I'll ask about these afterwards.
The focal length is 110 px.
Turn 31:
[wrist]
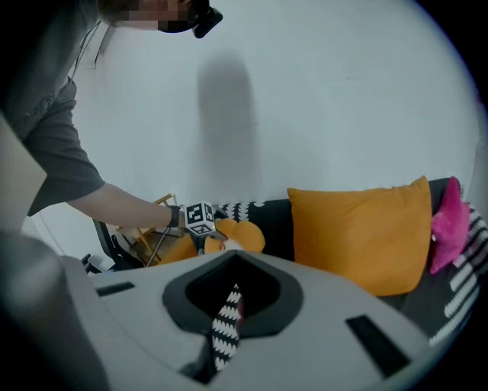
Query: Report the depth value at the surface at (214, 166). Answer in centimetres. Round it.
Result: roughly 50 cm
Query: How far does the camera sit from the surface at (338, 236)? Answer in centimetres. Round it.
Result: roughly 21 cm
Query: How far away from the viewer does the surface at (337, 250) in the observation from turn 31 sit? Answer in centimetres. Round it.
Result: roughly 20 cm
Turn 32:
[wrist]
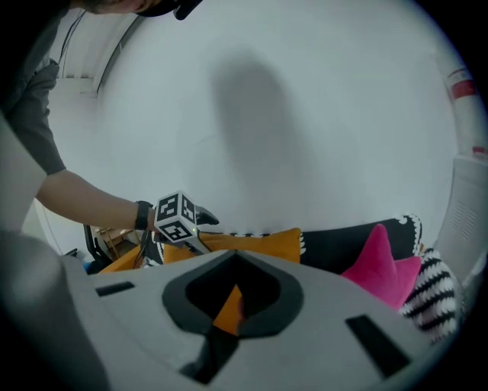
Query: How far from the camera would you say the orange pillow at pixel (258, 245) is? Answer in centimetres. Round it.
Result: roughly 28 cm
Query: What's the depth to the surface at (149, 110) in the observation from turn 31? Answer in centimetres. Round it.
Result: roughly 48 cm
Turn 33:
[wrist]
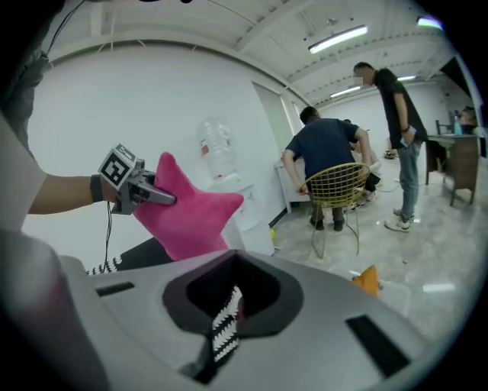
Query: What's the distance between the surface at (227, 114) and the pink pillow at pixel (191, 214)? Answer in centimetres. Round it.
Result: roughly 130 cm
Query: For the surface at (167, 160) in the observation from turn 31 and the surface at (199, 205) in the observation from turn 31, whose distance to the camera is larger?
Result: the surface at (167, 160) in the observation from turn 31
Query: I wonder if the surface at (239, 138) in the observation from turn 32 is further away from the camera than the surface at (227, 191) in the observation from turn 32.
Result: no
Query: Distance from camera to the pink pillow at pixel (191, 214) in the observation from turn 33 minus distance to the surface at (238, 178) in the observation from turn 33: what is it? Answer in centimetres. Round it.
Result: roughly -56 cm
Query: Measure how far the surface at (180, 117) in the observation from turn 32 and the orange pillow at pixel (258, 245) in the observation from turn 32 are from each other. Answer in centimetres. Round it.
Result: roughly 53 cm
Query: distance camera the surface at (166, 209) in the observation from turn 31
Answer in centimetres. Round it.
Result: roughly 32 cm
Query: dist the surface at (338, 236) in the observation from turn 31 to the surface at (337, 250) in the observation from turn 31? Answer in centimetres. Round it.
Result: roughly 3 cm
